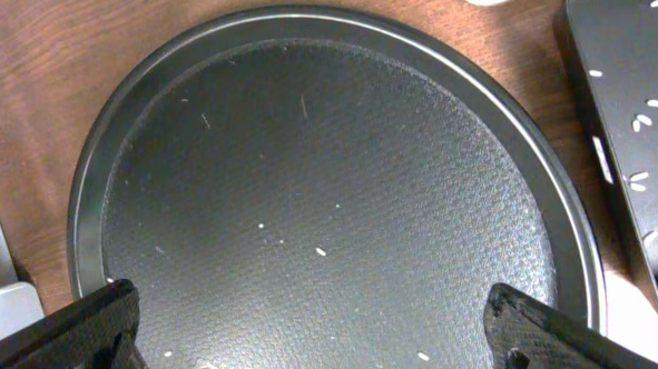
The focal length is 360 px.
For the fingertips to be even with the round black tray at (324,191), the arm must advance 0.135 m.
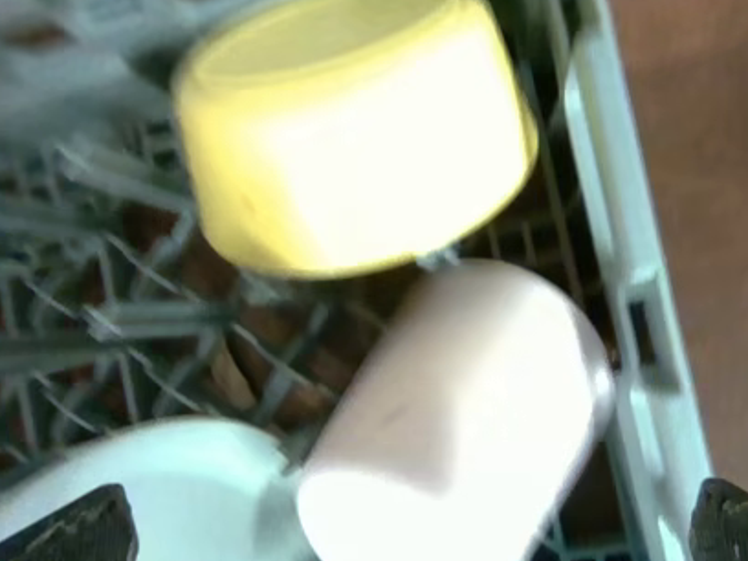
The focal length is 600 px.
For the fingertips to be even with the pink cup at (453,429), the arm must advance 0.043 m.
